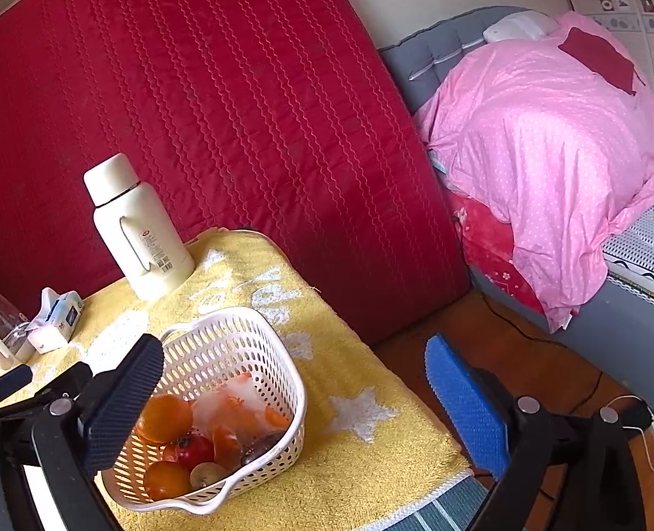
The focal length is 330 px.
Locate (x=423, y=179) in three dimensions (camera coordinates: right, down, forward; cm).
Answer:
(35.8, -30.5, 113.3)

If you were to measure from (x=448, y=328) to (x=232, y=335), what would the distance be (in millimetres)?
1055

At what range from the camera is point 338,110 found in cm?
102.0

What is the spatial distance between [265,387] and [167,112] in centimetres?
96.3

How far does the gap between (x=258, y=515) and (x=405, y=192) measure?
42.75 inches

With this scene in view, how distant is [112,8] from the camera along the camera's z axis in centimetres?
70.7

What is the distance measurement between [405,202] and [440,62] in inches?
31.00

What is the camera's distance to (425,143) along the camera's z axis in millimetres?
1235

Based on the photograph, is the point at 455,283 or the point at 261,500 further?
the point at 455,283

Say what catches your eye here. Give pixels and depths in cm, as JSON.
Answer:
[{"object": "basket", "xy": [241, 315], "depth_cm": 27.6}, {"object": "kiwi", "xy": [209, 471], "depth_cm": 17.3}, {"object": "tomato", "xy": [193, 448], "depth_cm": 18.9}]

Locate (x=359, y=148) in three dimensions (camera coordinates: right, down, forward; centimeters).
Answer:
(11.5, -39.2, 105.6)

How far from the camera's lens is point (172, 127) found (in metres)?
0.89

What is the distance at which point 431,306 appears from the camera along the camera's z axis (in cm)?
123.8

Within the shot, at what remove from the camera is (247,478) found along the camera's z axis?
6.44 inches

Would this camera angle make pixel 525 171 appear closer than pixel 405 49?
Yes

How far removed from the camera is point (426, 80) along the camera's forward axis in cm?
126.2

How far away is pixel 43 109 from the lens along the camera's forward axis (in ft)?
2.35

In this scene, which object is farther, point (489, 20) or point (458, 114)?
point (489, 20)
